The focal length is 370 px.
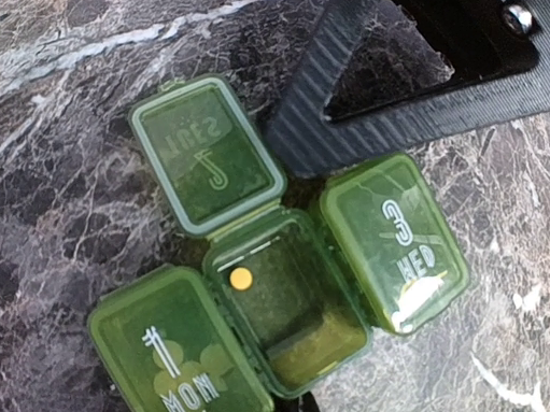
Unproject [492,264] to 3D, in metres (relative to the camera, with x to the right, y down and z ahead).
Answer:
(0.081, 0.021, 0.120)

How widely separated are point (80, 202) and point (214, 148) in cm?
4.4

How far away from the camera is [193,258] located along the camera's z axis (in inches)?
3.94

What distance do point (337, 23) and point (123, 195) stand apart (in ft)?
0.239

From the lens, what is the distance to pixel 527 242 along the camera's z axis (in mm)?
126

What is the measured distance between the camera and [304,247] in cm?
8.6

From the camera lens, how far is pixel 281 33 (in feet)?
0.404

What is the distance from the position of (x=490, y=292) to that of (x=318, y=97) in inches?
3.77

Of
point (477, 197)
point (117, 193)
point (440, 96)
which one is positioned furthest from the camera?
point (477, 197)

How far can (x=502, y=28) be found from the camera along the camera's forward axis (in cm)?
6.5

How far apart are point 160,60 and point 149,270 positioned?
67mm

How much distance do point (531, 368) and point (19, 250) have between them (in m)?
0.187

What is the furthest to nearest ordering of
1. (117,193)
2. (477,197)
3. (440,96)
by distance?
(477,197) → (117,193) → (440,96)

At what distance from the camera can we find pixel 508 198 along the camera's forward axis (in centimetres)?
12.9

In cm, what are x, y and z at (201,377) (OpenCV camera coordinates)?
(-1.6, 3.6, 7.2)

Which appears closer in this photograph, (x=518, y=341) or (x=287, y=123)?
(x=287, y=123)

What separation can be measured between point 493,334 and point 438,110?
3.56 inches

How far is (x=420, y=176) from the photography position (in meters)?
0.088

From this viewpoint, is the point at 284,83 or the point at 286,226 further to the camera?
the point at 284,83

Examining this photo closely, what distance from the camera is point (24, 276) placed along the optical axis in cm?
8.8

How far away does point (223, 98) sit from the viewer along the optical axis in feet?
0.305

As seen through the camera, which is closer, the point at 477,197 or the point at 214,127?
the point at 214,127

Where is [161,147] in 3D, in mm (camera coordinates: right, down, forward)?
(-28, -14, 87)
